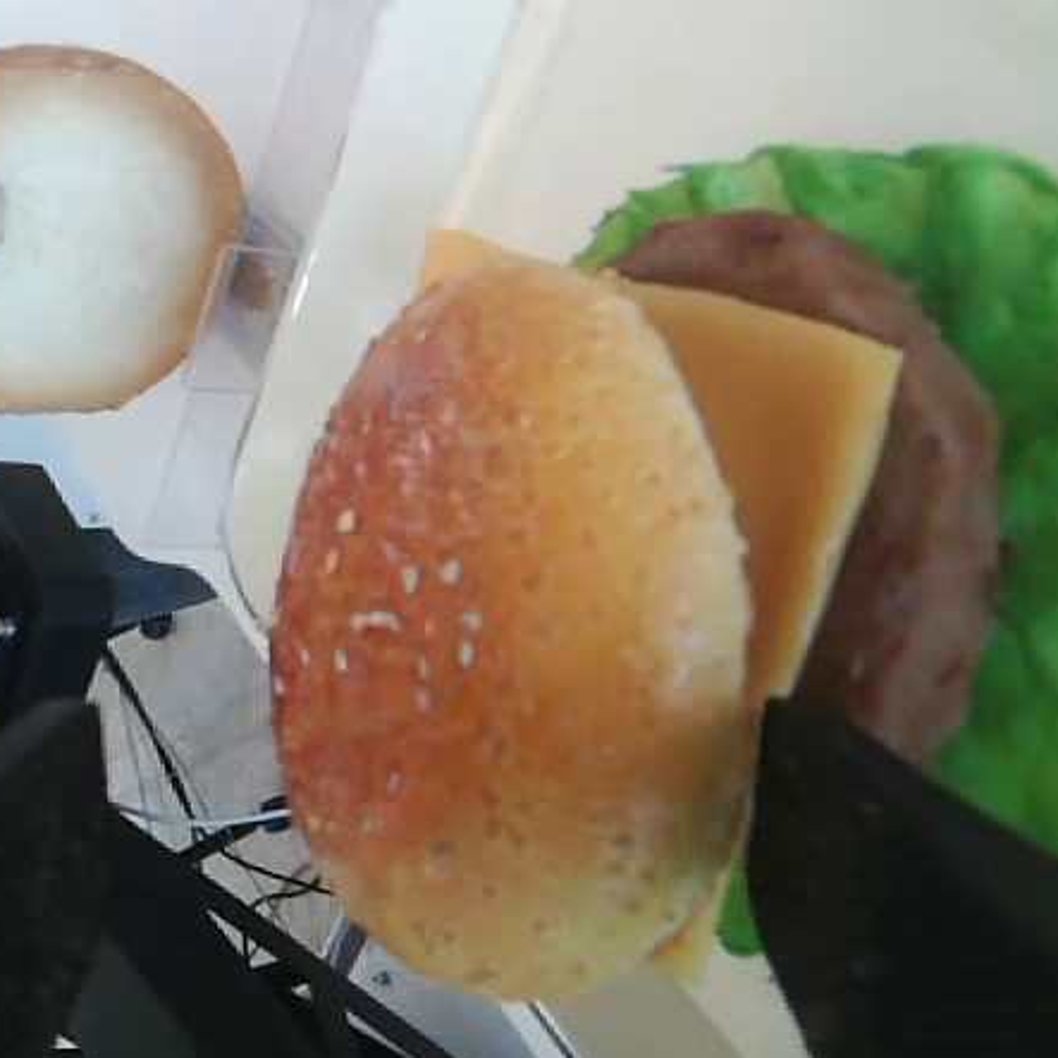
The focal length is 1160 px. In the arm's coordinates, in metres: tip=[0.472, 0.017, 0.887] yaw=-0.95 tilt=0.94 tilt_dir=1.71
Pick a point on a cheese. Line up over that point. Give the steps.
Cheese: at (794, 392)
Spot straight below the gripper: (427, 775)
Offset right in the image: about 0.018 m
Offset up in the image: about 0.042 m
Image right, in the arm's axes = (cos(yaw), sin(yaw)) = (cos(-0.95), sin(-0.95)) = (0.582, -0.813)
Image up, in the arm's axes = (-sin(yaw), cos(yaw)) = (0.813, 0.582)
Move = offset right * image right + offset up * image up = 0.018 * (0.582, -0.813) + 0.042 * (0.813, 0.582) = (0.045, 0.010) m
New position = tip + move = (0.472, 0.017) + (0.045, 0.010) = (0.517, 0.027) m
Distance to move = sqrt(0.045^2 + 0.010^2) = 0.046 m
Already lined up (within 0.02 m)? 0.046 >= 0.02, so no
